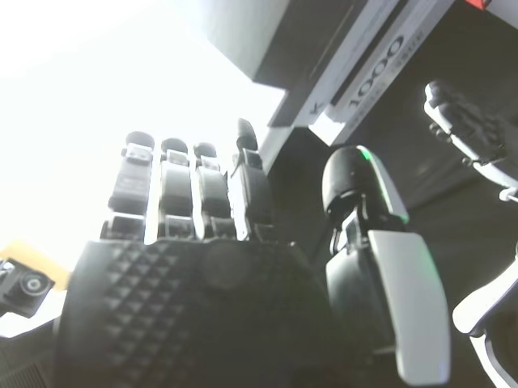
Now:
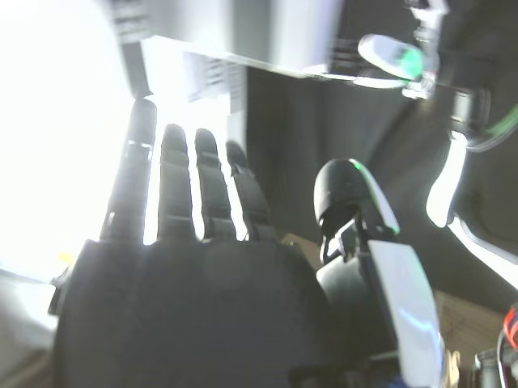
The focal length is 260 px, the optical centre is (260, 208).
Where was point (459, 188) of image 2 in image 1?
[494, 308]
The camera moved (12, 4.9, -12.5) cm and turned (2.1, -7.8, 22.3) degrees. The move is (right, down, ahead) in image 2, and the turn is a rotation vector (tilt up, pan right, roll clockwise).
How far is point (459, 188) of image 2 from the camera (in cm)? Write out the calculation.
In image 1: (494, 308)
Lens distortion: too large to triangulate
Depth ≈ 49.2 cm
